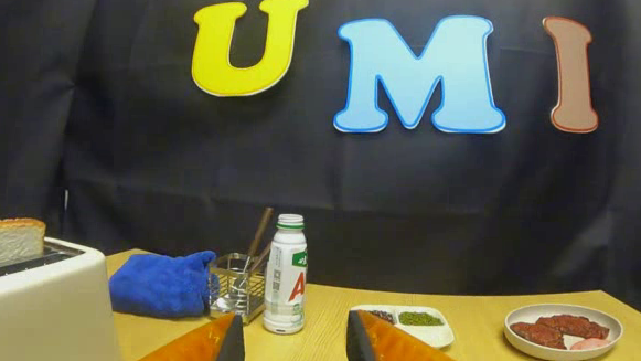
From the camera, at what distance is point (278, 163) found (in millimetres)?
797

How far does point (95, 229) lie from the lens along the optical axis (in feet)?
3.087

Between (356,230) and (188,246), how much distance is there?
43.0 centimetres

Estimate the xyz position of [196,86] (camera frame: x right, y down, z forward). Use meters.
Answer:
(-0.312, -0.274, 0.854)

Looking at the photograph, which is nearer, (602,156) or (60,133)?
(602,156)

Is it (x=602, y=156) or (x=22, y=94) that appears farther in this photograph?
(x=22, y=94)

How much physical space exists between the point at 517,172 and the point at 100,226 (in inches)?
43.84

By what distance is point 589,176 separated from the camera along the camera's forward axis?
0.645 m

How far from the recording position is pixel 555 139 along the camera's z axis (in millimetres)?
659

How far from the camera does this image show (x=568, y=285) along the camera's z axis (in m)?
0.663

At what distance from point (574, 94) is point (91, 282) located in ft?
3.027

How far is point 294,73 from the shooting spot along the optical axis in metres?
0.796

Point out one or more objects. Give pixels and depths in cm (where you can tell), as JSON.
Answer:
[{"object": "small white tray", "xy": [441, 337], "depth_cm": 47.2}, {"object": "white toaster", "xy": [15, 337], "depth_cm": 16.9}, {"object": "white bottle", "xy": [286, 272], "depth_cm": 49.7}, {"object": "wire holder", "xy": [235, 287]}, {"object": "blue cloth", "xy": [163, 284], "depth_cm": 51.8}]

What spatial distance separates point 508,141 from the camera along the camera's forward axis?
67.8cm

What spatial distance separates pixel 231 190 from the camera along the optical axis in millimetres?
825

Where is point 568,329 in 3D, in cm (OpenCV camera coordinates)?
(41.2, 28.1, 44.1)

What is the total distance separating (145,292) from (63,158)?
785 millimetres

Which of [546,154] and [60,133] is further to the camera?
[60,133]
